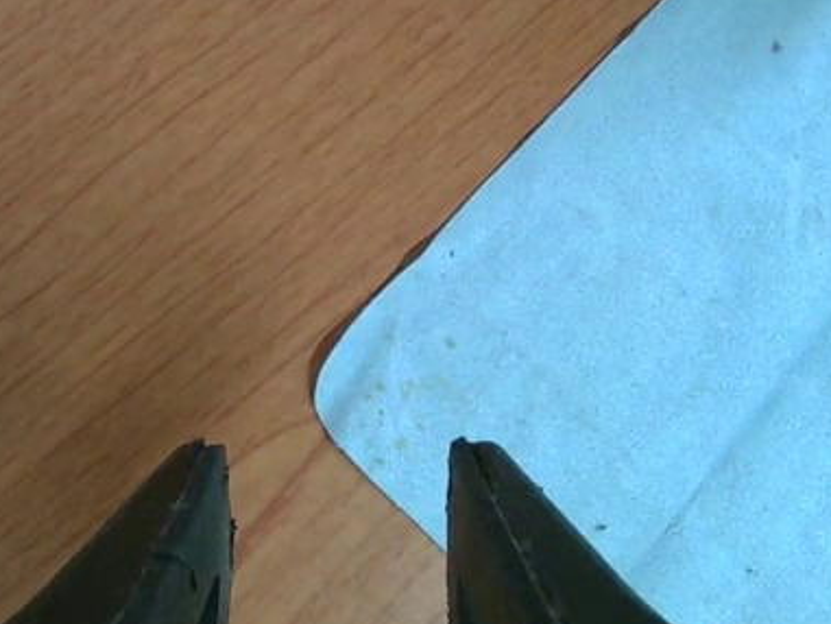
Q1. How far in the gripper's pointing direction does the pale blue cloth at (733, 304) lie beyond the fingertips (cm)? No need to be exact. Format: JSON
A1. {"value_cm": 6}

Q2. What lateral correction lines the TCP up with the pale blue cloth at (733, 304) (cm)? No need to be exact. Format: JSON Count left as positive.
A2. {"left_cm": -7}

